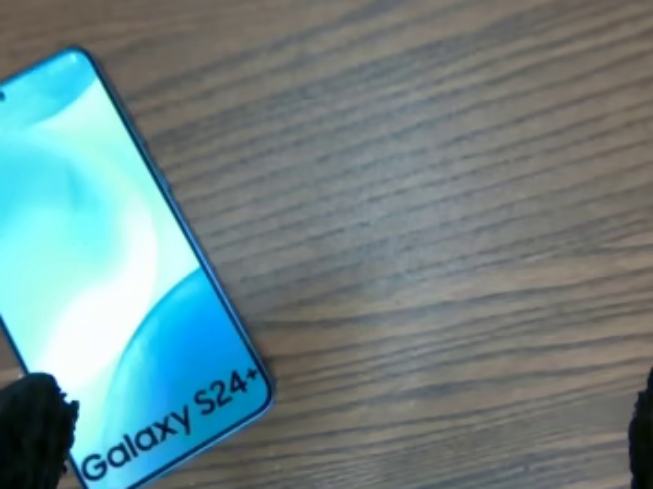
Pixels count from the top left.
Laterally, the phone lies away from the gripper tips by 0.09 m left.
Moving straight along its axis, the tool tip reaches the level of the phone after 0.11 m.
